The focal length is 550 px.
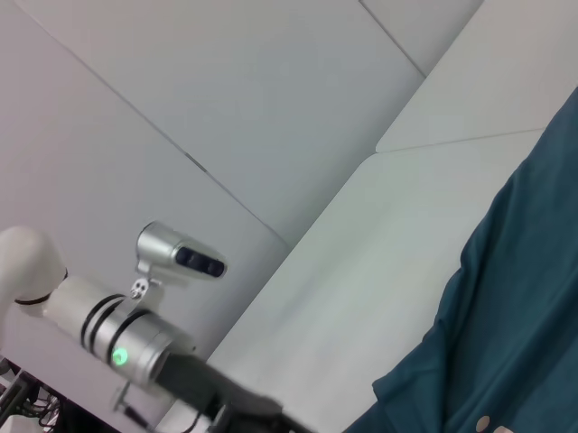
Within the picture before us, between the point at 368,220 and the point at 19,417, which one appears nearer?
the point at 368,220

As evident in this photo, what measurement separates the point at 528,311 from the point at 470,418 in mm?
94

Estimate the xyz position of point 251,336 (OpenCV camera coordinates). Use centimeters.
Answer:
(-6.1, 17.0, 78.4)

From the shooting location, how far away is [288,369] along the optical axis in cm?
64.8

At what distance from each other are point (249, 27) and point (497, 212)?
540 mm

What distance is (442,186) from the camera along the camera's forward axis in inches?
26.03

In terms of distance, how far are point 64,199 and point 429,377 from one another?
1.999 ft

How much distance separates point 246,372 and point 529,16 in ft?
2.110

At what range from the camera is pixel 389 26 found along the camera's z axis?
96.3cm

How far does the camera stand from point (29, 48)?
78.3 centimetres

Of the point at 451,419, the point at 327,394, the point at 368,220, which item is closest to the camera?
the point at 451,419

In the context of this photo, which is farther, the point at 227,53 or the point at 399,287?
the point at 227,53

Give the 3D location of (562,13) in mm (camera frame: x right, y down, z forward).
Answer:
(354, -270, 728)

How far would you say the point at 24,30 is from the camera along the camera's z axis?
0.779 meters

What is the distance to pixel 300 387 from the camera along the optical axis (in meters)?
0.602

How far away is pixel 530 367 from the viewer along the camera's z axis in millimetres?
384

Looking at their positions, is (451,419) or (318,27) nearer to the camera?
(451,419)

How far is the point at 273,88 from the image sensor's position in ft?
2.973

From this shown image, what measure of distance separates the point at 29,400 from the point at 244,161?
1.156 m

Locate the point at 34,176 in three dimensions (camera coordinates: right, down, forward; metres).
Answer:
(-0.374, -0.061, 0.798)

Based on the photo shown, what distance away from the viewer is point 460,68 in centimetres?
86.5

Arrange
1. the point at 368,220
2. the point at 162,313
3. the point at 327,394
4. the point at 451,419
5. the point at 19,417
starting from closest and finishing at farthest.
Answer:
1. the point at 451,419
2. the point at 327,394
3. the point at 368,220
4. the point at 162,313
5. the point at 19,417

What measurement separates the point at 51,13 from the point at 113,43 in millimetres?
91
